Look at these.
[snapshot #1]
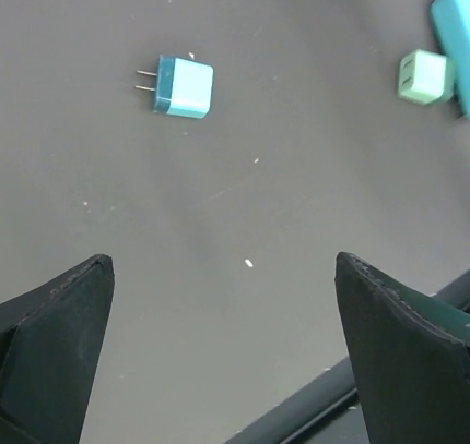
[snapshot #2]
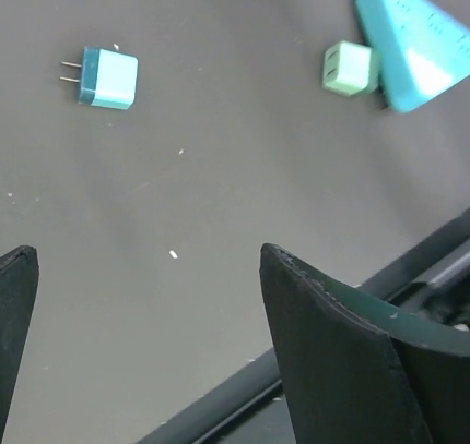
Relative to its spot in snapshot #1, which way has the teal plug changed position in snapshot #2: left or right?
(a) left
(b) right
(a)
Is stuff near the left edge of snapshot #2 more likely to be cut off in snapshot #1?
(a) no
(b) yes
(a)
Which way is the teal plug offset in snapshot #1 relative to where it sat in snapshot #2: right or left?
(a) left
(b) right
(b)
